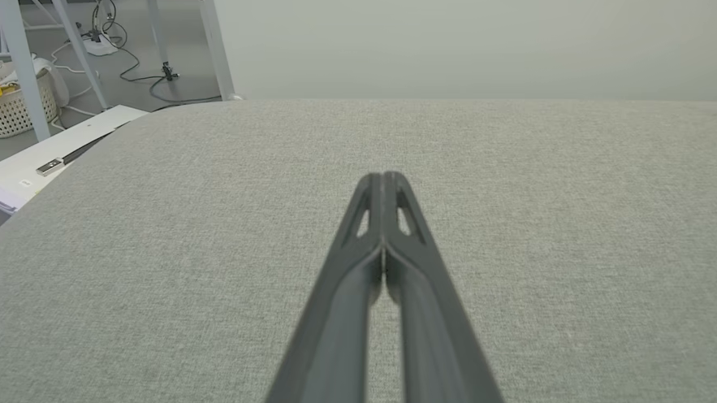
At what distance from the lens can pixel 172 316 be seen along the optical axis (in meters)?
0.24

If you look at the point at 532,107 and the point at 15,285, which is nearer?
the point at 15,285

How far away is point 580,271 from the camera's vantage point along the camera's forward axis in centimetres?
24.0

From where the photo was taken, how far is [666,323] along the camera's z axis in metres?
0.21

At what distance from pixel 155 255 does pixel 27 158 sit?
0.67 m

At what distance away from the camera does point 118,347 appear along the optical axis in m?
0.23

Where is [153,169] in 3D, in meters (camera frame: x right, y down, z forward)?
(-0.183, -0.029, 0.356)

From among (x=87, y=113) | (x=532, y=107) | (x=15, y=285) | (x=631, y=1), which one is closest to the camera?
(x=15, y=285)

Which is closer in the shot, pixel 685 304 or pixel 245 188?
pixel 685 304

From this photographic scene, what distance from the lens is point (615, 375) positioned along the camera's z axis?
7.67 inches

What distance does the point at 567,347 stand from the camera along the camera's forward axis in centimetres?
20.8

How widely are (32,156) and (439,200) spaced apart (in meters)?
0.81

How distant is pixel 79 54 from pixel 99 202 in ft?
3.67

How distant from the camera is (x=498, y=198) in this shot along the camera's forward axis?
0.963ft

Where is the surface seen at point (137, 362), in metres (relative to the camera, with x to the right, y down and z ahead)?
(-0.116, 0.085, 0.218)

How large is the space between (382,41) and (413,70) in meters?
0.06

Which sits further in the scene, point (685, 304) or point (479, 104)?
point (479, 104)

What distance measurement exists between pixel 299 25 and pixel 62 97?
3.525 feet

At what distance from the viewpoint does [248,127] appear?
403 millimetres

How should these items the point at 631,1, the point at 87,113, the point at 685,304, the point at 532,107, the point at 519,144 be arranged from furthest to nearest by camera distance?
the point at 87,113 → the point at 631,1 → the point at 532,107 → the point at 519,144 → the point at 685,304

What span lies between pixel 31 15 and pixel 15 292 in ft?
9.24

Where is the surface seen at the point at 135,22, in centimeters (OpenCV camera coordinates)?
(-115.8, -92.6, 196.9)

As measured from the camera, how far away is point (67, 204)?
32.9 centimetres
